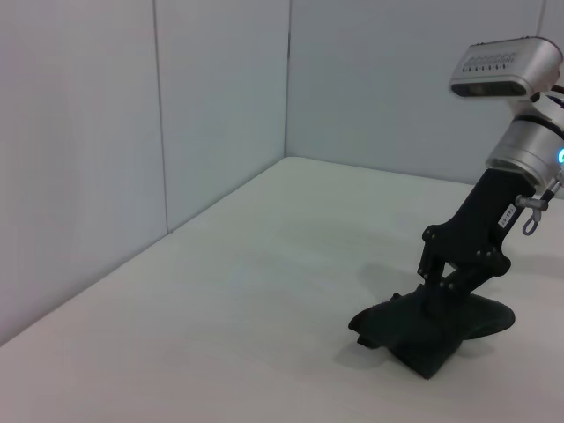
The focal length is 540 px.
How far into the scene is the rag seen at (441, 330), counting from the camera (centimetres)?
47.0 centimetres.

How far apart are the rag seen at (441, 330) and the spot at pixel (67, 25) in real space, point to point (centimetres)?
43.1 centimetres.

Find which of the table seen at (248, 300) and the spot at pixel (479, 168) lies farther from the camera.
The spot at pixel (479, 168).

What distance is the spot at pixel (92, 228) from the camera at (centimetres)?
58.7 centimetres.

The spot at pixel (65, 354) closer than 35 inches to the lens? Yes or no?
Yes.

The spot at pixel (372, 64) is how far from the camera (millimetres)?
911 millimetres.

